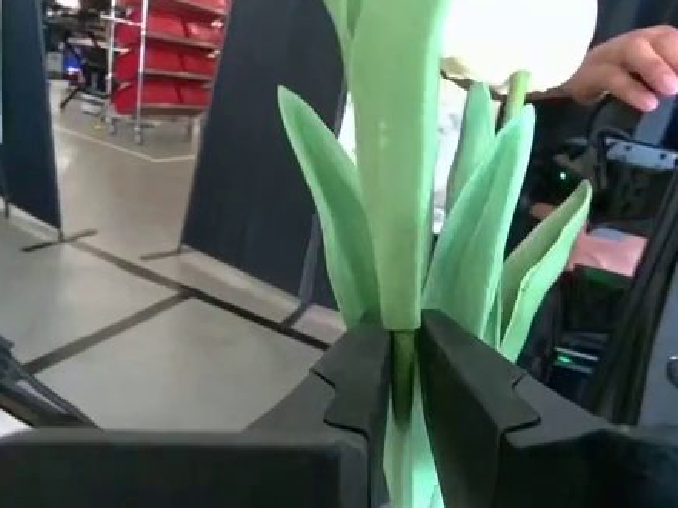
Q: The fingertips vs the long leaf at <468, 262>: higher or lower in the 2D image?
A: lower
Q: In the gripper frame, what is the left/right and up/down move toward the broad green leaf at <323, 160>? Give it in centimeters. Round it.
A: 2 to the left and 4 up
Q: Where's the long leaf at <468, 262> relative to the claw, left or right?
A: right
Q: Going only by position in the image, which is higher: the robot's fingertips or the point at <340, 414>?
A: the robot's fingertips
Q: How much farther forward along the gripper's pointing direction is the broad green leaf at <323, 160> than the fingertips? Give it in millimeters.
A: 15
